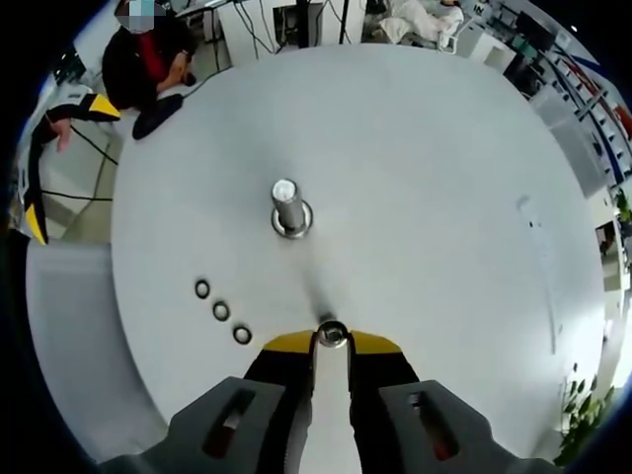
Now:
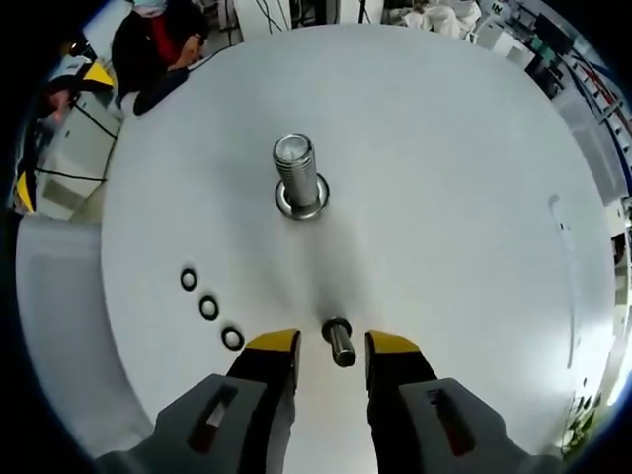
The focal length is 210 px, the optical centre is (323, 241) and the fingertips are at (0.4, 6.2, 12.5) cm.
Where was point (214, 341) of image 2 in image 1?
[226, 338]
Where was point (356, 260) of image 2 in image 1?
[340, 268]
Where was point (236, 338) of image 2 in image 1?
[245, 334]
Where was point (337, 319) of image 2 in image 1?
[330, 322]
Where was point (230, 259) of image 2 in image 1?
[237, 270]
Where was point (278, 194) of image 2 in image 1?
[274, 217]
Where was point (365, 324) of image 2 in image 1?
[354, 324]
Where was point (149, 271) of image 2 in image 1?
[164, 283]
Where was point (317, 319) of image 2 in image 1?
[315, 321]
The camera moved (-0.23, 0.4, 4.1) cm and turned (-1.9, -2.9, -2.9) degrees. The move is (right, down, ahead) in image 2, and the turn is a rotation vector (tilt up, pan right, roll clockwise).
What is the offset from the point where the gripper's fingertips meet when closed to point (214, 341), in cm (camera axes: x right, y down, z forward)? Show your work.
Match in image 1: (226, 338)
Lens distortion: too large to triangulate
Estimated depth ≈ 13.3 cm
Right of the camera ≈ -8.4 cm
Down from the camera ≈ 7.7 cm
Offset = (right, down, depth) - fingertips = (-8.4, 7.7, 13.3) - (0.4, 6.2, 12.5) = (-8.8, 1.5, 0.8) cm
Between the fingers? no
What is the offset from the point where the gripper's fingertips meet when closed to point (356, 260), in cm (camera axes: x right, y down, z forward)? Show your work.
Match in image 1: (340, 268)
Lens distortion: small
With the camera's turn undone = (340, 268) rotated by (1.9, 2.9, 2.9) degrees = (349, 262)
Disparity in x = 349 - 356 = -7 px, too small to triangulate
Estimated depth ≈ 14.5 cm
Right of the camera = (x - centre x) · depth / focal length = (356 - 323) · 14.5 / 210 = 2.3 cm
Down from the camera = (y - centre y) · depth / focal length = (260 - 241) · 14.5 / 210 = 1.3 cm
Offset = (right, down, depth) - fingertips = (2.3, 1.3, 14.5) - (0.4, 6.2, 12.5) = (1.9, -4.9, 2.0) cm
Between the fingers? no
